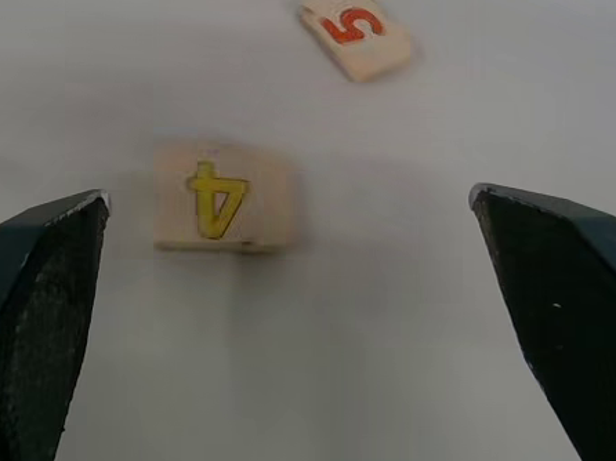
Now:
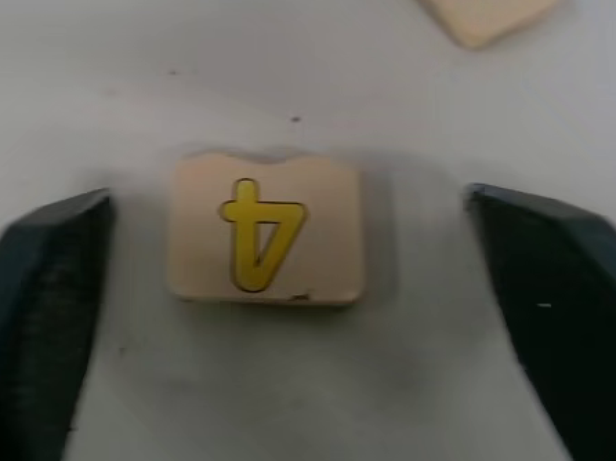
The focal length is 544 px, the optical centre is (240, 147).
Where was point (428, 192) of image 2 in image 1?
[333, 176]
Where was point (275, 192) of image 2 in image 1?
[226, 172]
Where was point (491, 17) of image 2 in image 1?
[371, 61]
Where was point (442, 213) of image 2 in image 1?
[343, 190]
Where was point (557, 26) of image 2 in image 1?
[415, 70]
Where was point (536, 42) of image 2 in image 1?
[402, 79]
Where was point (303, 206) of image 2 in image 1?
[246, 182]
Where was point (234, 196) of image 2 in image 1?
[196, 174]
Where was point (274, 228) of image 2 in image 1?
[226, 196]
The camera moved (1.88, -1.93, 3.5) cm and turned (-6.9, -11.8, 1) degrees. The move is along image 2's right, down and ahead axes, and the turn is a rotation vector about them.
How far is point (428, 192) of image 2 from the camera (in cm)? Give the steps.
Same point in image 1: (333, 176)
Lens distortion: small
With the camera's turn undone = (333, 176) rotated by (6.9, 11.8, -1) degrees = (455, 107)
Parallax in y = 107 - 192 = -85 px
Pixels from centre = 107 - 147 = -40 px
Depth = (focal length * move down - pixels from centre * move ahead) / parallax = (544 * (-1.93) - (-40) * 3.5) / (-85) = (-1049.92 - (-140)) / (-85) = -909.92 / (-85) = 10.7 cm
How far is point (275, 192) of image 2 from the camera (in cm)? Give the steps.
Same point in image 1: (226, 172)
Lens distortion: small
With the camera's turn undone = (226, 172) rotated by (6.9, 11.8, -1) degrees = (339, 105)
Parallax in y = 105 - 192 = -87 px
Pixels from centre = 105 - 147 = -42 px
Depth = (focal length * move down - pixels from centre * move ahead) / parallax = (544 * (-1.93) - (-42) * 3.5) / (-87) = (-1049.92 - (-147)) / (-87) = -902.92 / (-87) = 10.4 cm
